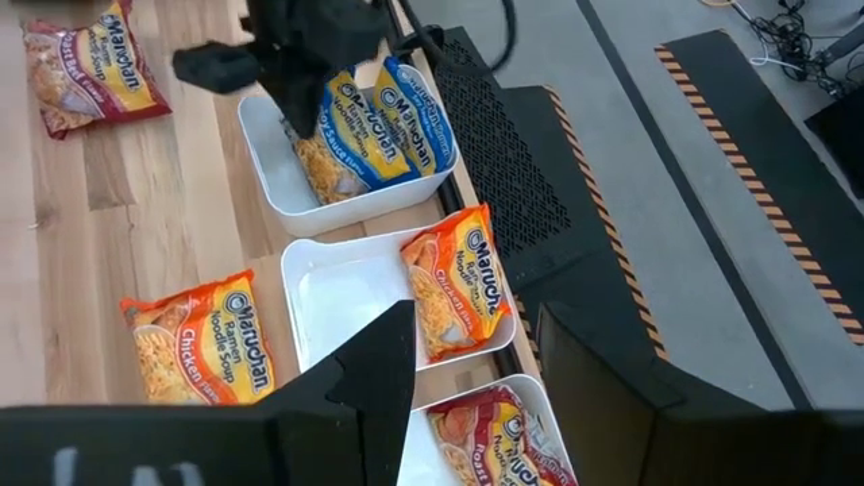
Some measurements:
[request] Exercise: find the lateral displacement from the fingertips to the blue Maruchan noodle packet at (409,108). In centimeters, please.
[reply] It comes to 4.1cm to the left.
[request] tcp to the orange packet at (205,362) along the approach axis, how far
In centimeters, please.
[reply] The orange packet at (205,362) is 22.3cm ahead.
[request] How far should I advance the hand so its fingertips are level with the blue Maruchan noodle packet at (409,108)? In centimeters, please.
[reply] That'd be 37.2cm.
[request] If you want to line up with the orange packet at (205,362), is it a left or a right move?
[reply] Looks like left.
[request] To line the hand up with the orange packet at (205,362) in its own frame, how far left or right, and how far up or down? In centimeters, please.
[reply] It's 21.5cm to the left and 17.3cm down.
